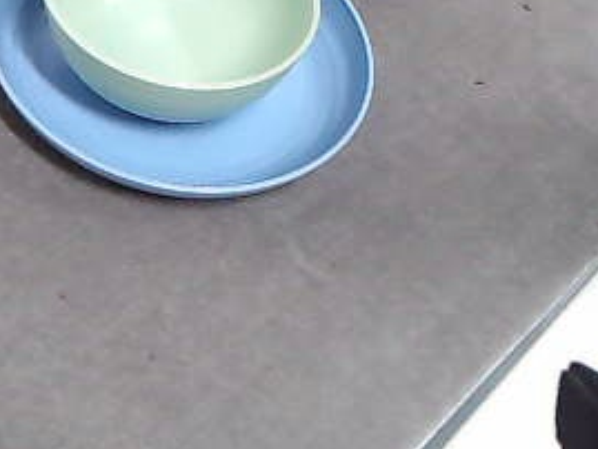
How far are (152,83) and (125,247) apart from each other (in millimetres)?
75

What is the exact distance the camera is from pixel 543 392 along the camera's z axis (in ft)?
1.54

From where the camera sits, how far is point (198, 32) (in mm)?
531

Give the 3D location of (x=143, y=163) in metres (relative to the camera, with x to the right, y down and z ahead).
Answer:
(-0.073, -0.029, 0.471)

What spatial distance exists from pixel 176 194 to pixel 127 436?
11.4 cm

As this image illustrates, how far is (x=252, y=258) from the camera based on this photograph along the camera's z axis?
46.6 centimetres

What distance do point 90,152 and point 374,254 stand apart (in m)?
0.14

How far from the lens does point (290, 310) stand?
456mm

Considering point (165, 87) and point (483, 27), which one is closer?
point (165, 87)

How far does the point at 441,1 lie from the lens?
1.991 feet

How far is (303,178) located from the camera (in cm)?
50.2

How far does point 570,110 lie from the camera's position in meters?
0.58

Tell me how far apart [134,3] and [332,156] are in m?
0.14

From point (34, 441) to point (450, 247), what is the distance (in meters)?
0.22

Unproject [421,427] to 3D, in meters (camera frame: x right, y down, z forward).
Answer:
(0.051, 0.085, 0.441)

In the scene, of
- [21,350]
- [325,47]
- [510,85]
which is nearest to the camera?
[21,350]

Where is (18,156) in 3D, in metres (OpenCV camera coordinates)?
(-0.131, -0.032, 0.463)

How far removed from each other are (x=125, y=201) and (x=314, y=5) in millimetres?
133

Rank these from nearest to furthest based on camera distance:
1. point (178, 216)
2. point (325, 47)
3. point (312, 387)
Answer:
point (312, 387) < point (178, 216) < point (325, 47)

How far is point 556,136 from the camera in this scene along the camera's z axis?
0.56 meters

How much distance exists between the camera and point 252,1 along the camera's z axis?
52.6cm

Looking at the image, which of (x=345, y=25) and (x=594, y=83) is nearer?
(x=345, y=25)

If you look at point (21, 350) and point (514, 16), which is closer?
point (21, 350)
